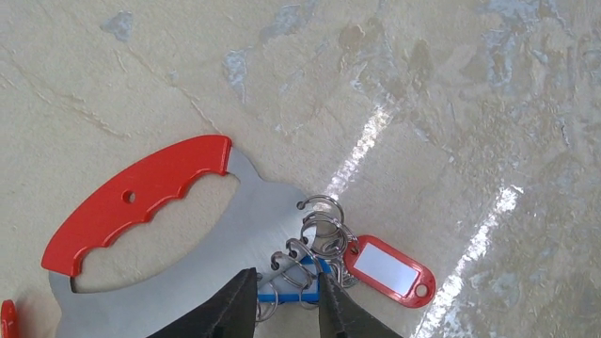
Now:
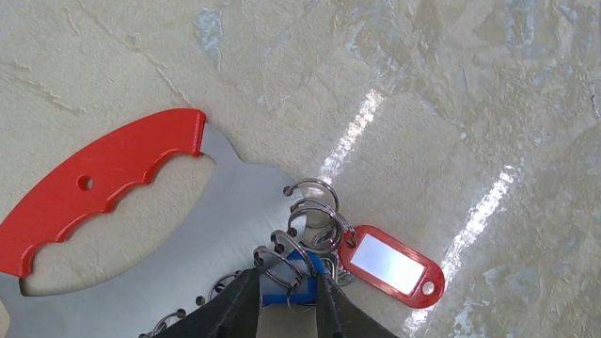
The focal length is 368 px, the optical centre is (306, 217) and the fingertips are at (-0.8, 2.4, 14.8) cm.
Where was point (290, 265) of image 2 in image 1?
[303, 268]
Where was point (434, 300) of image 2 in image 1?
[427, 301]
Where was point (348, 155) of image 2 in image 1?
[352, 175]
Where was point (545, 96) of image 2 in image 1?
[521, 126]
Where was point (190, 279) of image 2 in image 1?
[214, 279]
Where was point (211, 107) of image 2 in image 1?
[236, 134]
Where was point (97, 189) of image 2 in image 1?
[138, 202]
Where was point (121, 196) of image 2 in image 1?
[158, 208]
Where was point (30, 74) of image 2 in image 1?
[84, 105]
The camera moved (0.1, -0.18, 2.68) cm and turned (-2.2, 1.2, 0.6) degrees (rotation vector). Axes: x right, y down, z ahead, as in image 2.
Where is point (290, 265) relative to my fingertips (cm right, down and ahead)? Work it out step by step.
In image 1: (303, 268)
Lens distortion: small
Without the rotation = (303, 268) rotated by (2.2, -1.2, -0.6) degrees = (296, 254)
Shift in y = 254 − 265 = -11 px
Pixels from centre = 254 − 217 = 37 px
Depth = (focal length × move down − pixels from centre × move ahead) ÷ shift = (368 × (-0.18) − 37 × 2.68) ÷ (-11) = (-66.24 − 99.16) ÷ (-11) = -165.4 ÷ (-11) = 15.0 cm
Right of the camera = (x − centre x) × depth ÷ focal length = (290 − 306) × 15.0 ÷ 368 = -0.7 cm
Down from the camera = (y − centre y) × depth ÷ focal length = (265 − 217) × 15.0 ÷ 368 = 2.0 cm
From the fingertips = (right, down, depth) − fingertips = (-0.7, 2.0, 15.0) − (-0.8, 2.4, 14.8) = (0.1, -0.4, 0.2) cm
Between the fingers? yes
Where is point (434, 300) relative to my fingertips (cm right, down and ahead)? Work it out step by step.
In image 1: (427, 301)
Lens distortion: small
Without the rotation = (427, 301) rotated by (2.2, -1.2, -0.6) degrees = (418, 285)
Shift in x = 418 − 434 = -16 px
Pixels from centre = 418 − 306 = 112 px
Depth = (focal length × move right − pixels from centre × move ahead) ÷ shift = (368 × 0.1 − 112 × 2.68) ÷ (-16) = (36.8 − 300.16) ÷ (-16) = -263.36 ÷ (-16) = 16.5 cm
Right of the camera = (x − centre x) × depth ÷ focal length = (434 − 306) × 16.5 ÷ 368 = 5.7 cm
Down from the camera = (y − centre y) × depth ÷ focal length = (300 − 217) × 16.5 ÷ 368 = 3.7 cm
From the fingertips = (right, down, depth) − fingertips = (5.7, 3.7, 16.5) − (-0.8, 2.4, 14.8) = (6.5, 1.3, 1.7) cm
Between the fingers? no
